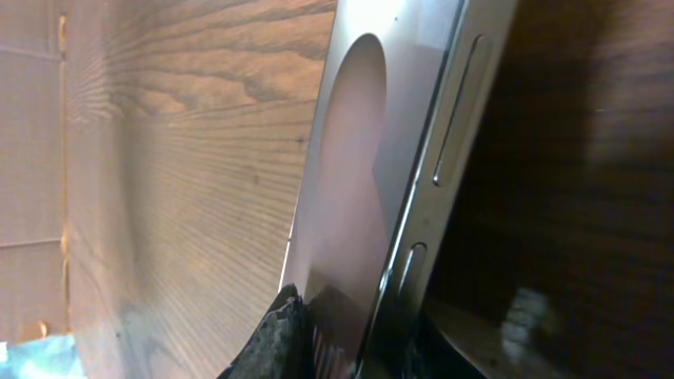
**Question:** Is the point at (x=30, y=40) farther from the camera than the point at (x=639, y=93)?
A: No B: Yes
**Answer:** B

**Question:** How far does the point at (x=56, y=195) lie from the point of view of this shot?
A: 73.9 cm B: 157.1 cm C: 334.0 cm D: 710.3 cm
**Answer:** A

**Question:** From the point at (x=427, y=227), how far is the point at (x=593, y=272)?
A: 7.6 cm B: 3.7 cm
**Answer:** B

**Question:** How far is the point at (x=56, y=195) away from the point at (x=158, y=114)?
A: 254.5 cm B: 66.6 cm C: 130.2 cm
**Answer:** B

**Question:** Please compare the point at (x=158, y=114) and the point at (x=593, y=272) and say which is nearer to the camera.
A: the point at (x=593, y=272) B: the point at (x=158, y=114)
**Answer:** A

